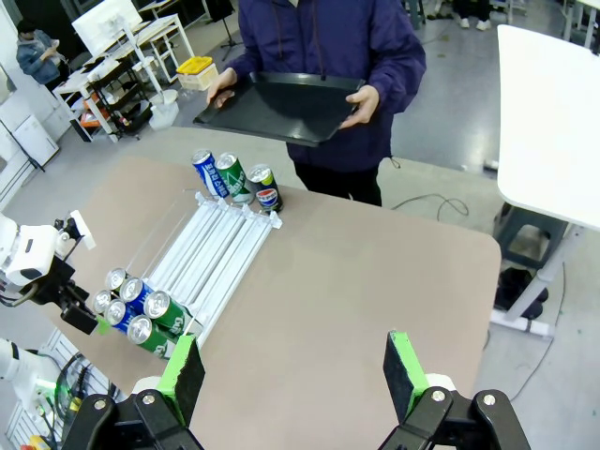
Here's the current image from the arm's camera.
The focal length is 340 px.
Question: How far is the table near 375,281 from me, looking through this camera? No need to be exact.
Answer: 63 cm

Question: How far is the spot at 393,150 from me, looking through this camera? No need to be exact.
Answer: 205 cm

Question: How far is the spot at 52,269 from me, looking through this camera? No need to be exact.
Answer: 38 cm

